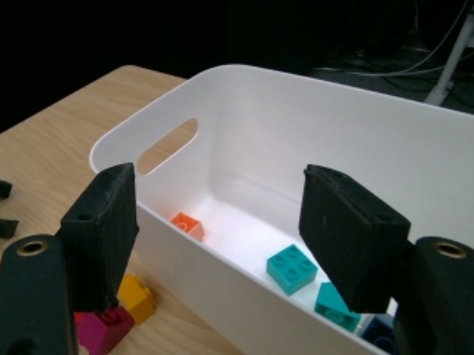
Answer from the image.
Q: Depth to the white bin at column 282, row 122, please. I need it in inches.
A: Somewhere near 12.3 inches.
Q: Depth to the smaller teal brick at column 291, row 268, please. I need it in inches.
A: Somewhere near 10.9 inches.
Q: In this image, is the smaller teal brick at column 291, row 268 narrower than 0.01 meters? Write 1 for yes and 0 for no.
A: 0
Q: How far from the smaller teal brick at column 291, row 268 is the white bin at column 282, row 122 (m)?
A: About 0.137 meters, straight-line.
